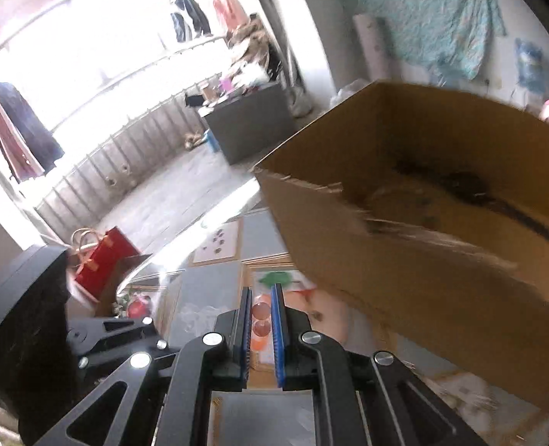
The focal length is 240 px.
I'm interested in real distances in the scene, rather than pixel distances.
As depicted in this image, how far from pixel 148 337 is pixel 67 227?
2433mm

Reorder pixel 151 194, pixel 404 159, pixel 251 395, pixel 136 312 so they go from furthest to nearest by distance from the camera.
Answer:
pixel 151 194 > pixel 404 159 > pixel 136 312 > pixel 251 395

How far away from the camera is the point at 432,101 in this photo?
7.88 inches

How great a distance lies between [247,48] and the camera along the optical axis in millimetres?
1549

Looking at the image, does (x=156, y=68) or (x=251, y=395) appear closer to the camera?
(x=251, y=395)

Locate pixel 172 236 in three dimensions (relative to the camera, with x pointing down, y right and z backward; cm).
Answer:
(6.7, -55.3, -120.6)

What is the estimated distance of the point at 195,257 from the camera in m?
0.28

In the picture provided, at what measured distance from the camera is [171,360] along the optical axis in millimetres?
73

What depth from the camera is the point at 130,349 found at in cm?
12.5

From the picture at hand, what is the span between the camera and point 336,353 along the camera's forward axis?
70 millimetres

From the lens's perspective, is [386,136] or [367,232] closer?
[367,232]

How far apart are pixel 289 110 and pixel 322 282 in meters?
1.54

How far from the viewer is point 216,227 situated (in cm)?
31.2

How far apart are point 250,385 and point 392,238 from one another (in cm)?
15.1

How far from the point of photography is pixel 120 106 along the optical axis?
5.603 feet

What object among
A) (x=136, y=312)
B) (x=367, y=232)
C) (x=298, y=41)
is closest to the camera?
(x=367, y=232)

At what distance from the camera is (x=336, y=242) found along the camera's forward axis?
0.445 ft

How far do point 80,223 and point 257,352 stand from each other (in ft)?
7.99

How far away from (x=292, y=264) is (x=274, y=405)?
0.13 metres

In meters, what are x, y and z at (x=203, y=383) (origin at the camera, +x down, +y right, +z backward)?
(0.049, -0.021, -0.058)

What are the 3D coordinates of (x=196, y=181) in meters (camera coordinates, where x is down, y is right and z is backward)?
(-0.297, -0.544, -1.585)

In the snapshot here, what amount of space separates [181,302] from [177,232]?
1071 millimetres

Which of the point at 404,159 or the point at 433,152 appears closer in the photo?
the point at 433,152
